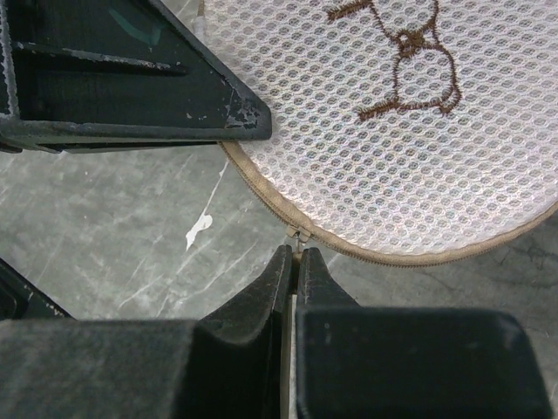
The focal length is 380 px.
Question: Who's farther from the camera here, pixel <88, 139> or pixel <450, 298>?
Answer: Pixel <450, 298>

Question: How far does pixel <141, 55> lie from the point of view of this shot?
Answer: 12.8 centimetres

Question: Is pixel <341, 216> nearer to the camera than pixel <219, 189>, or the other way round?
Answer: Pixel <341, 216>

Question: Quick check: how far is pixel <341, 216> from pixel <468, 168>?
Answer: 4.9 centimetres

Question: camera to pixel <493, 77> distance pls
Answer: 12.5 centimetres

